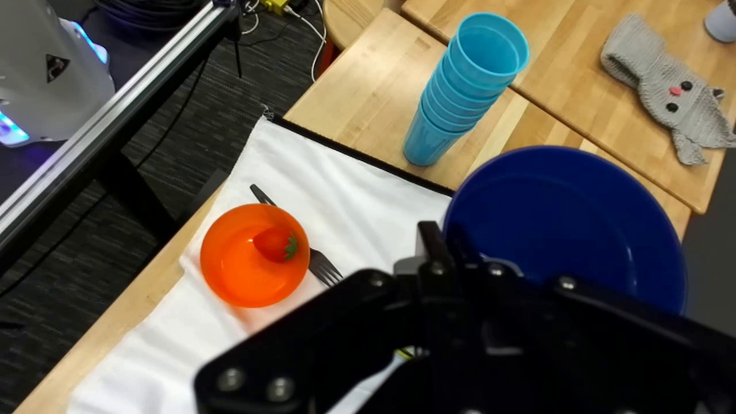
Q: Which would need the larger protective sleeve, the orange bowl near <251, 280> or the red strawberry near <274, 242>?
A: the orange bowl
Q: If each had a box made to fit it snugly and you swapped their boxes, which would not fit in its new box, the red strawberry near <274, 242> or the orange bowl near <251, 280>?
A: the orange bowl
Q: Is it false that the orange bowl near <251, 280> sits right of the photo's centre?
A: yes
